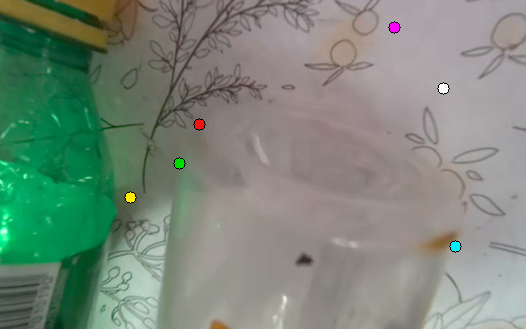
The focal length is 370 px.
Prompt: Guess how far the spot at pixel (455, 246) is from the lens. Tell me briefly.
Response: Roughly 118mm.

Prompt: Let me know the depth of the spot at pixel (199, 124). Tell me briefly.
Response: About 114mm.

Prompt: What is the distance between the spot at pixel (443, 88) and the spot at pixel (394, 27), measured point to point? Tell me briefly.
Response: Somewhere around 21mm.

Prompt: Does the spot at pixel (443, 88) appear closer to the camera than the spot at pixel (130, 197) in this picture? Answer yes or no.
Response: yes

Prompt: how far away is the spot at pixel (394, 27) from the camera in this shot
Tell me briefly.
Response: 100mm or so.

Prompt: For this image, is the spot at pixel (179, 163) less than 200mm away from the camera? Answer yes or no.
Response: yes

